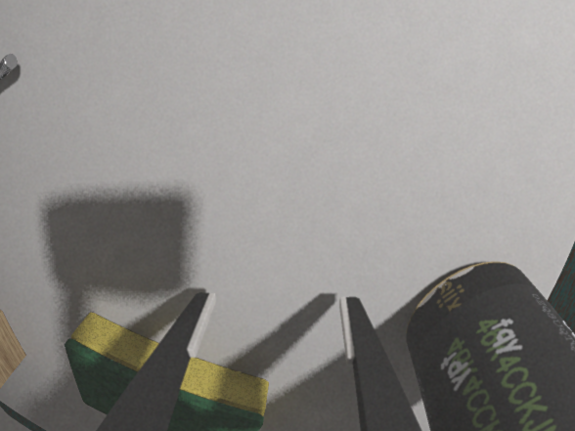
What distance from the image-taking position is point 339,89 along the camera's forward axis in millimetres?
92

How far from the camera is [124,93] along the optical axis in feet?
0.32

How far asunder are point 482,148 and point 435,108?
24mm

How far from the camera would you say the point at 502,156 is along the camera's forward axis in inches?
3.71

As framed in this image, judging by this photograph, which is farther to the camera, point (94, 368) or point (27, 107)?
point (94, 368)

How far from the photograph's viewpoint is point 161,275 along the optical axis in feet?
0.42

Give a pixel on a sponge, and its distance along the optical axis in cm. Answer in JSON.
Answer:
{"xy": [202, 397], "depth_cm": 12.8}

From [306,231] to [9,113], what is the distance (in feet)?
0.51

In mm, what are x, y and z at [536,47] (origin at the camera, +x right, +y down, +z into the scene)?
(92, -62, 75)

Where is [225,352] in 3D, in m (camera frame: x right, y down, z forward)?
(-0.032, 0.070, 0.145)

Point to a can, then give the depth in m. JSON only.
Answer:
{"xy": [503, 364], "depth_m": 0.067}

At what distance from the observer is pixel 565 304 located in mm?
997

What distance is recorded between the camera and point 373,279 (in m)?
0.12

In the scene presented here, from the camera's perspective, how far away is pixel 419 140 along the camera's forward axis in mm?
96

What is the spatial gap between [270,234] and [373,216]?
3.8 centimetres

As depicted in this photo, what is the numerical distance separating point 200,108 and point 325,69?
0.142ft

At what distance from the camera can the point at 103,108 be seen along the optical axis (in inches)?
3.92
